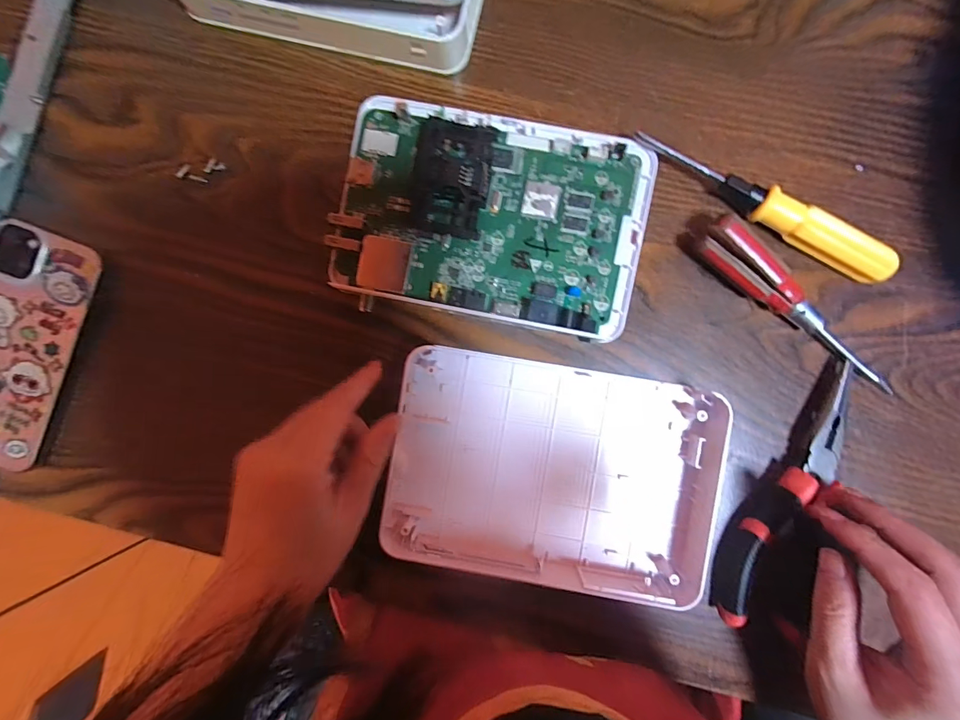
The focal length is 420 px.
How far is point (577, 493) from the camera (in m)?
0.229
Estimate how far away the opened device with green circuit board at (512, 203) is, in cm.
24.1
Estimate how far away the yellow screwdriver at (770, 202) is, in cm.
23.6
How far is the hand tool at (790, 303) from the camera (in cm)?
23.6
